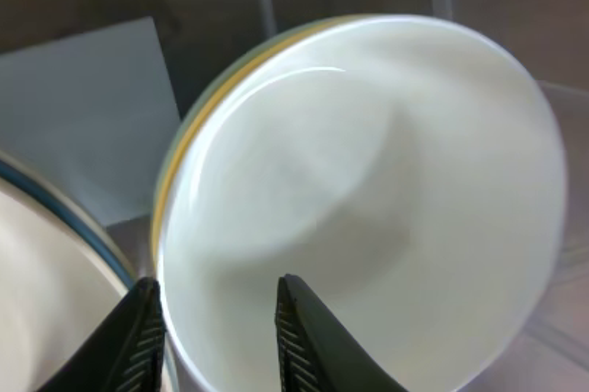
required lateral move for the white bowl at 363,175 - Right
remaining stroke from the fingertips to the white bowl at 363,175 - 7 cm
